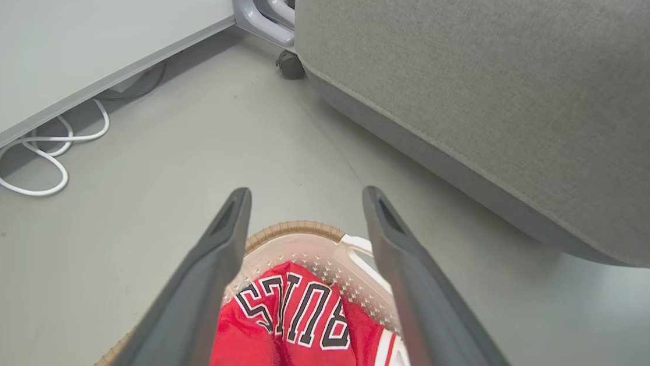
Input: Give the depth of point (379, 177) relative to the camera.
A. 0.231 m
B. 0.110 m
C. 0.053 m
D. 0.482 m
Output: D. 0.482 m
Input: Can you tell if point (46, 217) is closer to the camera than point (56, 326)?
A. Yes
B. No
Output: B. No
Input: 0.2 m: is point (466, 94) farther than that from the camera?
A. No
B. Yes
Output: B. Yes
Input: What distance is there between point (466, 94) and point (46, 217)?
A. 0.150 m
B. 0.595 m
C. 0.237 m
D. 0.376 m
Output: B. 0.595 m
